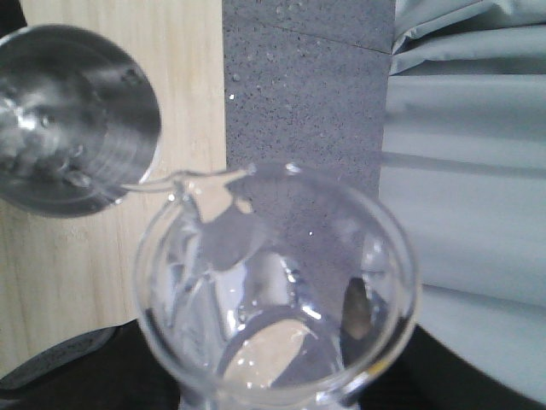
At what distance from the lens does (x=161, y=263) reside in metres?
0.125

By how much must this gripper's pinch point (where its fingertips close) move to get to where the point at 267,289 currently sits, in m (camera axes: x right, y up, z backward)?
(-0.003, 0.005, -0.003)

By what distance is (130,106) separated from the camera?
112 mm

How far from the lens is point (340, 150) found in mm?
504

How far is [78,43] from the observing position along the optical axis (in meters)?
0.099

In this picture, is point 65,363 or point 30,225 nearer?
point 30,225

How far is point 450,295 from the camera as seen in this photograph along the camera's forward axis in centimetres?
59.0

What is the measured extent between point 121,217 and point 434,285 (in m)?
0.471

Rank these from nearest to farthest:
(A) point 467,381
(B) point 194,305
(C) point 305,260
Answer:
(A) point 467,381 < (B) point 194,305 < (C) point 305,260

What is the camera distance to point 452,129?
55.0 cm

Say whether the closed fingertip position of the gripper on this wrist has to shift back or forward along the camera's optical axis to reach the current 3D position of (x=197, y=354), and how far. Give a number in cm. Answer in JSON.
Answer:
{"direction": "back", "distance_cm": 3.4}

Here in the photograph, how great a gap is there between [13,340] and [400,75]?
519 mm

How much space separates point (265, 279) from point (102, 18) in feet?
0.642

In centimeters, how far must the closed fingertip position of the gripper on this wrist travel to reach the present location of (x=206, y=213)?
4.4

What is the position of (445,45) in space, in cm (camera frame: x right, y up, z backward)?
(20.5, 18.2, -51.1)

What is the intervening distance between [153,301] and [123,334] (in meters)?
0.022

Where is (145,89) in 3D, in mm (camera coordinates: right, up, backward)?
(-35, 28, -111)

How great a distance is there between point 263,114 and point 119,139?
0.277 metres

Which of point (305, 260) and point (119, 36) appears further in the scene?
point (119, 36)

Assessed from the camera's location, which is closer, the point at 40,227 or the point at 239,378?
the point at 239,378

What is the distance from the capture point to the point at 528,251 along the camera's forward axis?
0.501m

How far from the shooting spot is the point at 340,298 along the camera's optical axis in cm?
10.0

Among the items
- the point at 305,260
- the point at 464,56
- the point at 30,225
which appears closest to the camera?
the point at 305,260

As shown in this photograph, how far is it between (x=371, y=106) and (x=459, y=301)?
0.294 m

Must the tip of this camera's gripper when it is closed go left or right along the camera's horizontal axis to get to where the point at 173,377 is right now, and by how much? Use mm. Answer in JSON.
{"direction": "left", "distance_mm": 18}

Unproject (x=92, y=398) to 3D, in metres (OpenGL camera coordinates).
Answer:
(-0.027, -0.030, -0.062)

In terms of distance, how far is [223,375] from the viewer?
0.106 metres
